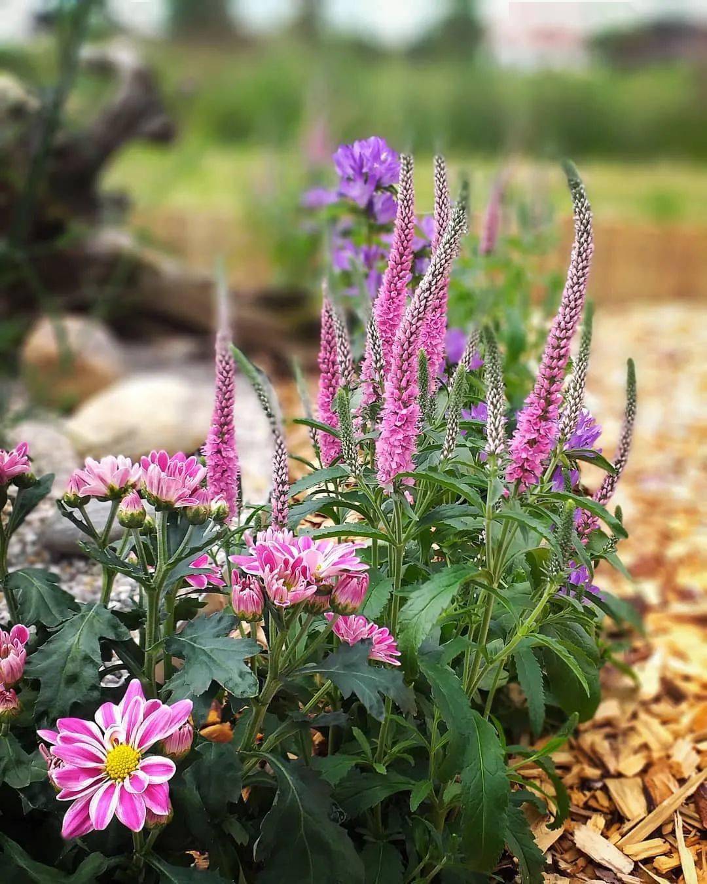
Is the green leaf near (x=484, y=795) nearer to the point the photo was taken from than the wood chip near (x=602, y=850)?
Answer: yes
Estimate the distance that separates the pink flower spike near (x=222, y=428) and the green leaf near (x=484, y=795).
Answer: approx. 21.6 centimeters
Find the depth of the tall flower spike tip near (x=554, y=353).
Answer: approx. 63.0 centimeters
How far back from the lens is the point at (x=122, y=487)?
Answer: approx. 68.1 centimeters
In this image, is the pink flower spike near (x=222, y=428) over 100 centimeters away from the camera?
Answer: no
